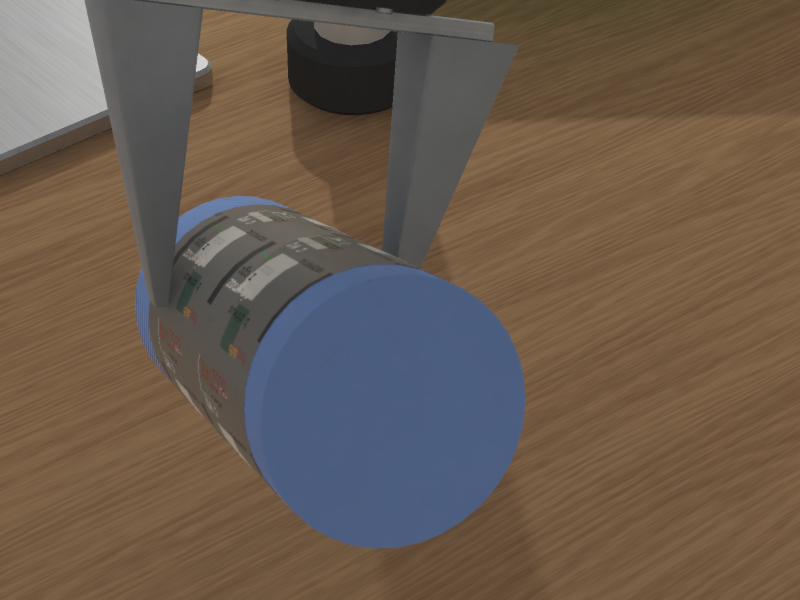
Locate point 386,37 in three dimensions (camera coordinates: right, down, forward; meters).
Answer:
(-0.007, -0.132, 0.816)

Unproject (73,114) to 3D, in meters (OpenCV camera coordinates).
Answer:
(-0.161, -0.092, 0.801)

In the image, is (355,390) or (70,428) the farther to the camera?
(70,428)

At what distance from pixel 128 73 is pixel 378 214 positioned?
0.31 metres

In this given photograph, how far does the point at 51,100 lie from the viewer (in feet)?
2.66

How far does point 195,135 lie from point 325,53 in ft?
0.25

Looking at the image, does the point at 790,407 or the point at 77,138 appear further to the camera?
the point at 77,138

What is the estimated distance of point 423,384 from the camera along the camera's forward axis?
40.1 cm

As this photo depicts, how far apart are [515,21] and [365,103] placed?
0.13 meters

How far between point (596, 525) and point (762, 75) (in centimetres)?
33.8

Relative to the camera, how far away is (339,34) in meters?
0.81

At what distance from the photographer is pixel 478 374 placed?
0.41 metres

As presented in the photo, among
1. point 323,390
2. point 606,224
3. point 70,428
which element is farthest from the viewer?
point 606,224

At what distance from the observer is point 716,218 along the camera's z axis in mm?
762

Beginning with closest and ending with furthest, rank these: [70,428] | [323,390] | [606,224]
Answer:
[323,390], [70,428], [606,224]

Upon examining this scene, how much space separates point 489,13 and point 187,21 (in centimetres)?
46.7

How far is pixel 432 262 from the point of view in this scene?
0.73 meters

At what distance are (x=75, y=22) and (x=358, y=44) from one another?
165 millimetres

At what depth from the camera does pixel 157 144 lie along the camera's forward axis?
0.47m

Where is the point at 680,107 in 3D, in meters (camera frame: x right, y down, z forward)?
(0.144, -0.099, 0.833)

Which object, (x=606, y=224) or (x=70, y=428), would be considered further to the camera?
(x=606, y=224)

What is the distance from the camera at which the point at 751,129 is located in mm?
819

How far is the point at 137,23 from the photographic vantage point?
1.485 feet
